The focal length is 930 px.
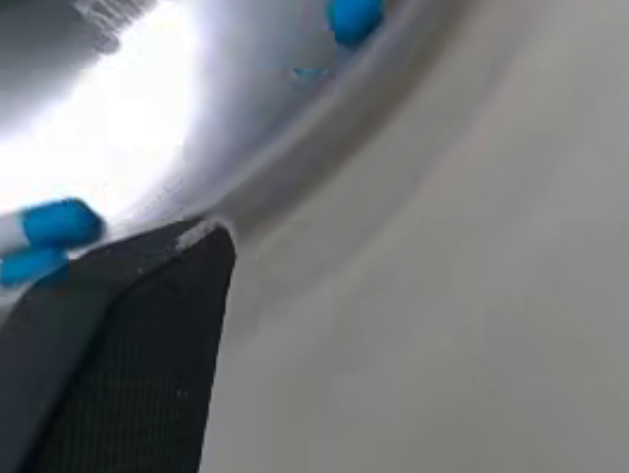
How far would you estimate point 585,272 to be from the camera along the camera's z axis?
16.1 centimetres

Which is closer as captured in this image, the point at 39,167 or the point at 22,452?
the point at 22,452

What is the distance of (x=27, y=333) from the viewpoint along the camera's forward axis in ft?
0.239

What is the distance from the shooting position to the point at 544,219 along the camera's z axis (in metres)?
0.166

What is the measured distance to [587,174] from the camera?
0.168m

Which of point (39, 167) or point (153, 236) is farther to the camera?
point (39, 167)

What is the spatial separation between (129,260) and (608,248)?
0.336ft

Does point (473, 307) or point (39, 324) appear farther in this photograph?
point (473, 307)

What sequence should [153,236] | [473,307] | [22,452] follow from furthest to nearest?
[473,307] > [153,236] > [22,452]

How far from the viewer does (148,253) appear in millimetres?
88

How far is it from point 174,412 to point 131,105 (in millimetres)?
112

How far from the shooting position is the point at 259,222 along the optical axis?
17.2 cm

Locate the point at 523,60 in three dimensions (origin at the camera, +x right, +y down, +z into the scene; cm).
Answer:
(4.0, -3.4, 17.7)

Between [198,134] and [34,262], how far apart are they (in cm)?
3.7

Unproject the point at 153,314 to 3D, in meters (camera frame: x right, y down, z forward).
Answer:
(-0.013, 0.006, 0.080)

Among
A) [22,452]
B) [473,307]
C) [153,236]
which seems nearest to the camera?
[22,452]

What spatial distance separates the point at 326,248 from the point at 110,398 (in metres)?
0.102

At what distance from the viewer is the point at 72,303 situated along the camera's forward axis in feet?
0.248

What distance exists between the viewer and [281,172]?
0.163 metres

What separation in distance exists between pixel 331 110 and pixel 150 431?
9.2cm

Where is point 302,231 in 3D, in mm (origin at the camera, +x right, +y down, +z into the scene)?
(-2, -1, 172)

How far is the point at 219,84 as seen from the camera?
0.185 m

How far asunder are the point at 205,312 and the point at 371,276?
76 millimetres
